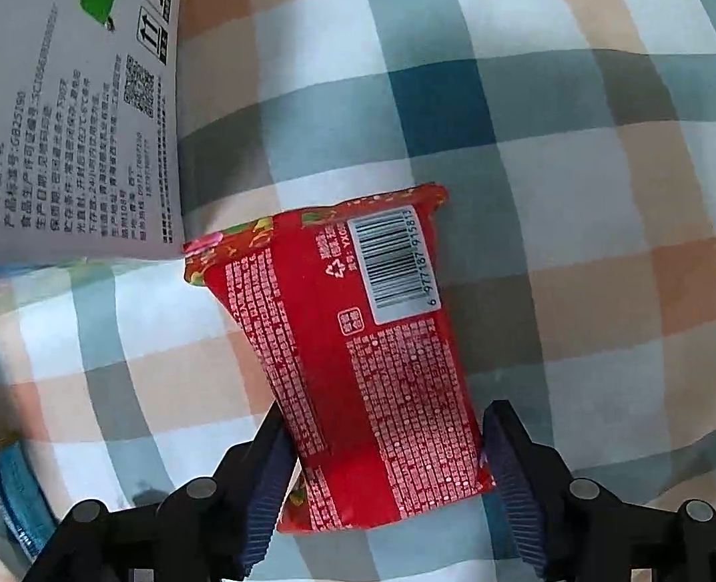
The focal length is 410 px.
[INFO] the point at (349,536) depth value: 12cm.
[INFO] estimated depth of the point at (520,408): 11cm.
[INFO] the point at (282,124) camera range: 12cm.
